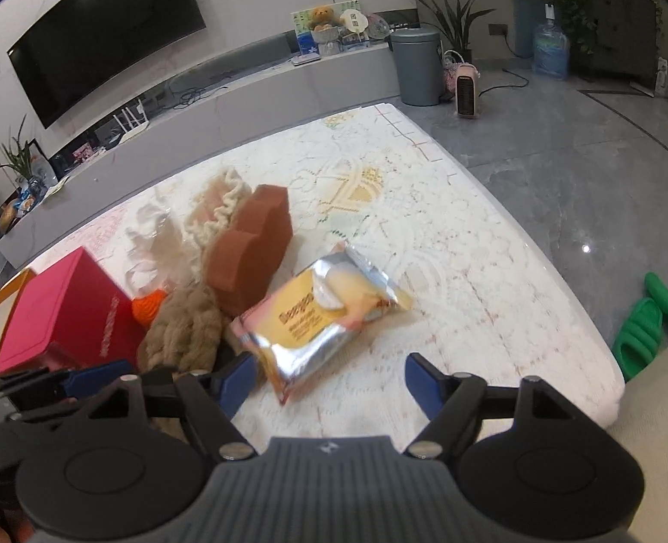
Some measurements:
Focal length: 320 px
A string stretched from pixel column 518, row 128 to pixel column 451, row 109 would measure 34.8 cm.
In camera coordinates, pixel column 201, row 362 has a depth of 22.8 cm.
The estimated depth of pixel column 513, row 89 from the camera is 142.5 cm.
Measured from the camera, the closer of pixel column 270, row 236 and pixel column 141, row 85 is pixel column 270, row 236.
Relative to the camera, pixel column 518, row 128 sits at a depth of 112.9 cm.
